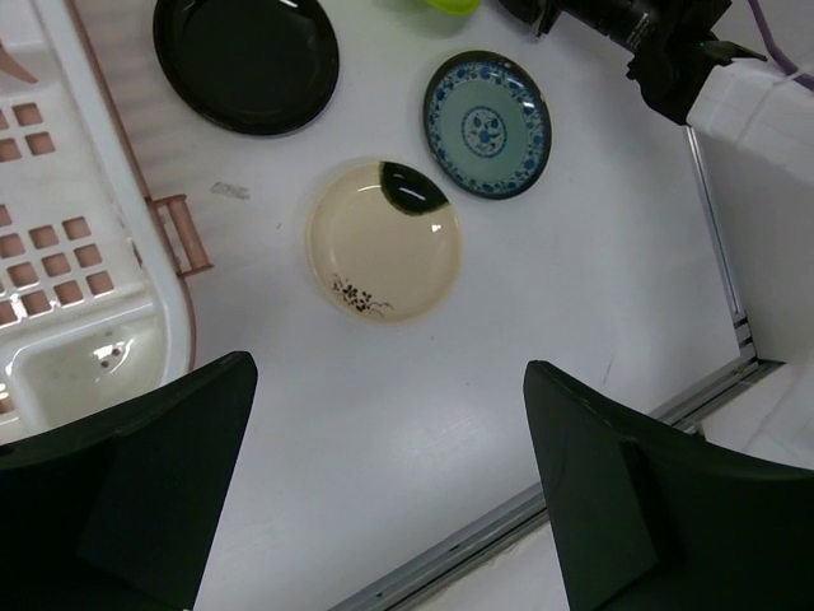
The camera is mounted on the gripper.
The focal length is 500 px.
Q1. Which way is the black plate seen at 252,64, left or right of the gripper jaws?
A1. left

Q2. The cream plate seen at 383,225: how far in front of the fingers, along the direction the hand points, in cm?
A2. 28.0 cm

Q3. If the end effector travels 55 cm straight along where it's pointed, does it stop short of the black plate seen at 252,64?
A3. no

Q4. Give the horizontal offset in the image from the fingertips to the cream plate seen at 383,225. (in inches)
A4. left 0.7 in

